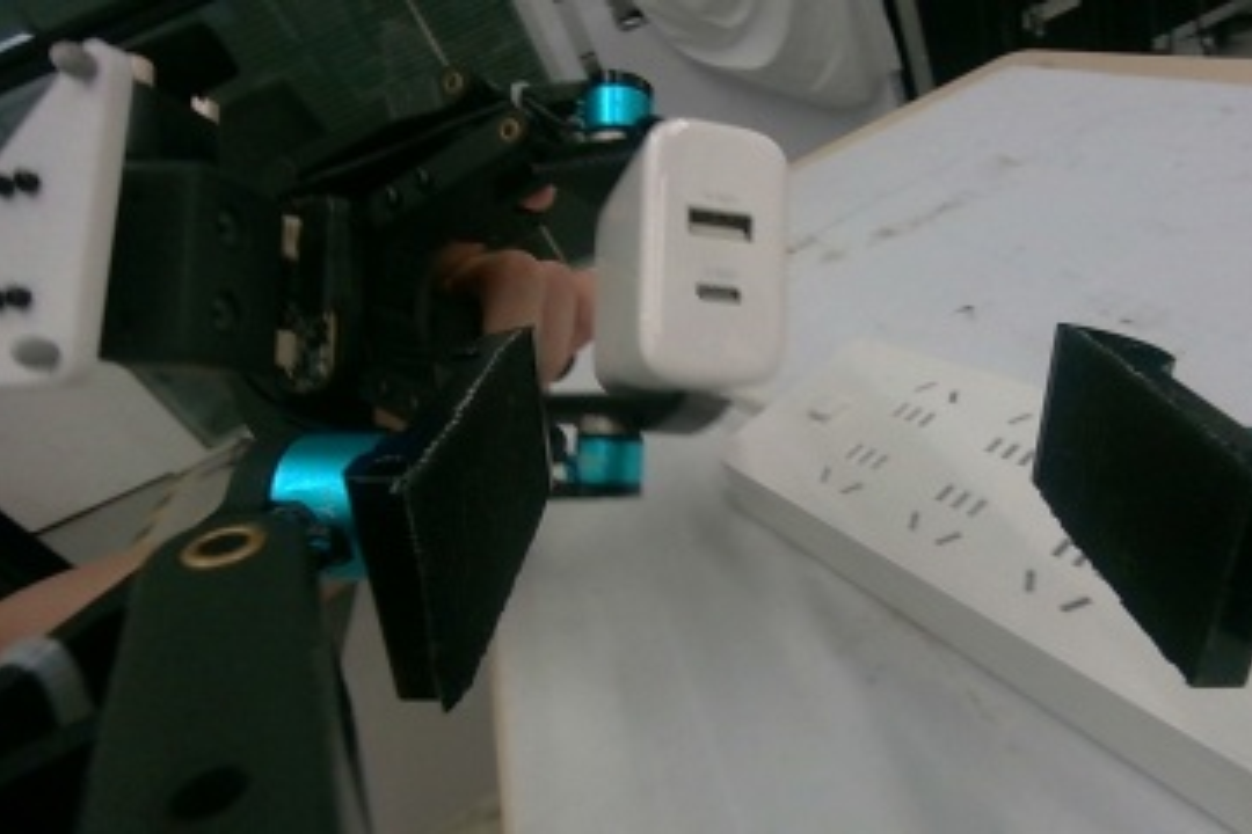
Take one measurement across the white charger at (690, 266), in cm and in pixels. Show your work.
Actual size: about 4.8 cm
Edge pixels: (690, 119), (690, 390)
Size in the image = 390 - 119 = 271 px
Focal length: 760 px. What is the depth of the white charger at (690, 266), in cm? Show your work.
Distance = focal length * actual size / size in the image = 760 * 4.8 / 271 = 13.5 cm
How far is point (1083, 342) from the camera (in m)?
0.10
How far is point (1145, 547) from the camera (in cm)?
8.9
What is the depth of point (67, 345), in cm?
13.9
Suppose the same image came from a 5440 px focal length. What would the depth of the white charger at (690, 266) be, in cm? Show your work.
Distance = focal length * actual size / size in the image = 5440 * 4.8 / 271 = 96.4 cm
